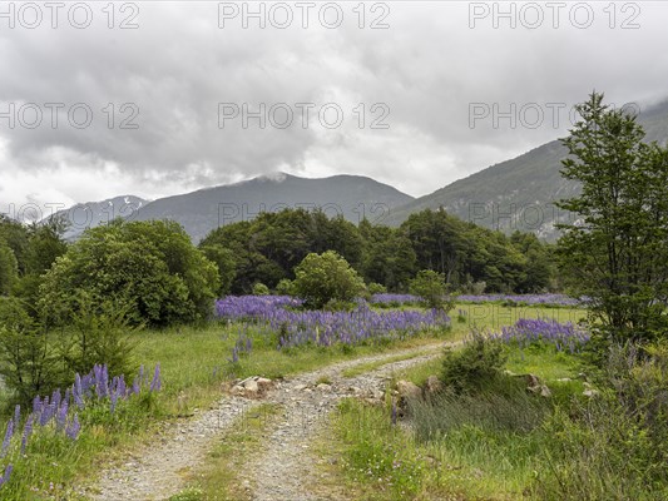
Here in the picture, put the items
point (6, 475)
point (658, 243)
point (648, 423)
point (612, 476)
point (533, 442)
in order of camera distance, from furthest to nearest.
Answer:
1. point (658, 243)
2. point (533, 442)
3. point (648, 423)
4. point (612, 476)
5. point (6, 475)

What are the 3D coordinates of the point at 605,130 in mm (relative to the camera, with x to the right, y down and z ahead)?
(6154, -2703, 10197)

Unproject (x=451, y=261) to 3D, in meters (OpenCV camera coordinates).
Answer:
(13.95, 1.28, 53.60)

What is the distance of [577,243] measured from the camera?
396 inches

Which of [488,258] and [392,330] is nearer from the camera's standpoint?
[392,330]

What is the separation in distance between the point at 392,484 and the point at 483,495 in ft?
3.29

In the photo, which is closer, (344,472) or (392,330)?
(344,472)

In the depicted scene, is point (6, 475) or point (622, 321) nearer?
point (6, 475)

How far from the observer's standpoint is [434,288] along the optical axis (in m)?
22.1

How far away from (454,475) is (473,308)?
1046 inches

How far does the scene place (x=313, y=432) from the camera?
7.42 metres

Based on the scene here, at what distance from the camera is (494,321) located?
22.1 meters

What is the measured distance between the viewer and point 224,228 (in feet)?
176

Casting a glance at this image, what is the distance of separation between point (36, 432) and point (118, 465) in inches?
40.4

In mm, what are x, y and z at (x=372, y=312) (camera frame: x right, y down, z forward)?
(1728, 2760, 20147)

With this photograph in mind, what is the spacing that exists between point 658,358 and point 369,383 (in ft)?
19.3

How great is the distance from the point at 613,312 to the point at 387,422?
565 cm

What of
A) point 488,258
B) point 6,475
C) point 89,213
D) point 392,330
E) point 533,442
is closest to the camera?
point 6,475

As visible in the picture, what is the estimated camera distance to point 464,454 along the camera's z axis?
682cm

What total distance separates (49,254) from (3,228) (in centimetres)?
4113

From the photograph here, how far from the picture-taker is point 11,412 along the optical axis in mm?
7222

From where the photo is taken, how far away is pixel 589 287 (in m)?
10.0

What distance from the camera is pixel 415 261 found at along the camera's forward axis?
50.2 m
